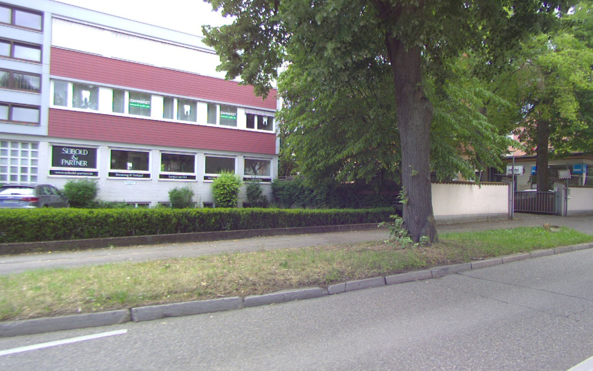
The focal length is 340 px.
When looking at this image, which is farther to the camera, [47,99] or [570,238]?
[47,99]

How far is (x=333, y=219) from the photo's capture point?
38.2 ft

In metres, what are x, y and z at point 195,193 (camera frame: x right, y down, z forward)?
(-6.27, 0.49, 21.12)

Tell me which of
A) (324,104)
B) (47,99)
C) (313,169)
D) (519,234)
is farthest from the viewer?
(47,99)

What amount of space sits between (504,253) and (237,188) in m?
17.2

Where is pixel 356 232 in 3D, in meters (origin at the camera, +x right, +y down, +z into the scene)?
(1.77, 1.32, 9.99)

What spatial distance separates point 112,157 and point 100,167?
3.52m

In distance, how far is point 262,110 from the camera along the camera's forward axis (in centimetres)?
2355

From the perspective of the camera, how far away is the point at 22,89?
16759mm

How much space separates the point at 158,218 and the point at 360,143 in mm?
7185

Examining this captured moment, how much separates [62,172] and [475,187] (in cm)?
2058

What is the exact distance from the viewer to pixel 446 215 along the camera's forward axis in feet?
48.3

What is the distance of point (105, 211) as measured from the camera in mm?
8233

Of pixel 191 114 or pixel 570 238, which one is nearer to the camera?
pixel 570 238

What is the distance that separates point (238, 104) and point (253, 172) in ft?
14.7

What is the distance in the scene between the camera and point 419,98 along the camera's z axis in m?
7.73

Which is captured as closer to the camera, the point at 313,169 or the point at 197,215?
the point at 197,215

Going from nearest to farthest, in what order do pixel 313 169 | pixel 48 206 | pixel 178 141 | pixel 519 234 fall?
pixel 48 206 < pixel 519 234 < pixel 313 169 < pixel 178 141

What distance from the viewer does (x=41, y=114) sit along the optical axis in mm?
17018

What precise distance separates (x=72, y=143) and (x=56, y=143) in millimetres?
697

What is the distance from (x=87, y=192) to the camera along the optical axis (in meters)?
17.4

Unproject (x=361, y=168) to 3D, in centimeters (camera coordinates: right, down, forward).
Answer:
(244, -63, 1286)

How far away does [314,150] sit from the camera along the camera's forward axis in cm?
1426
